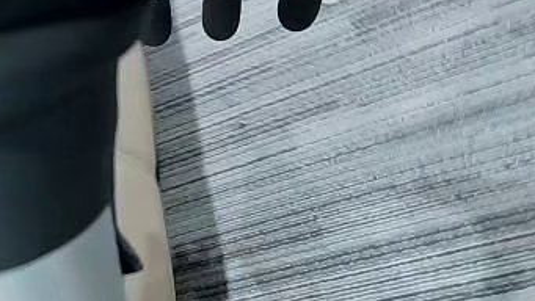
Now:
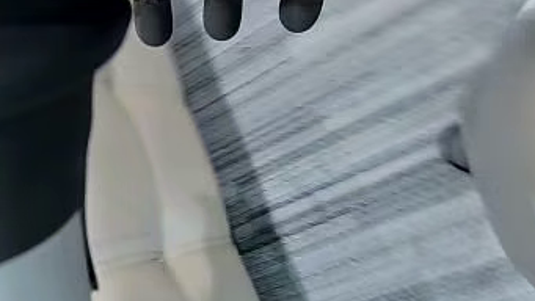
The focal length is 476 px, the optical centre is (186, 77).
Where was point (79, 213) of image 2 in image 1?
on the gripper
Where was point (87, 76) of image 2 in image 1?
on the gripper
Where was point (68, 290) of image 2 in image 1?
on the gripper
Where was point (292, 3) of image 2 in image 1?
on the gripper
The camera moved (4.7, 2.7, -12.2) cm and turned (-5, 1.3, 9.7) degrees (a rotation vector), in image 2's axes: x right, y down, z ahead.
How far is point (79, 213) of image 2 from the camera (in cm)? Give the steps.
Same point in image 1: it moves with the camera, so can't triangulate
Depth ≈ 7.0 cm
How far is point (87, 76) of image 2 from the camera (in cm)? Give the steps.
Same point in image 1: it moves with the camera, so can't triangulate
Depth ≈ 6.2 cm
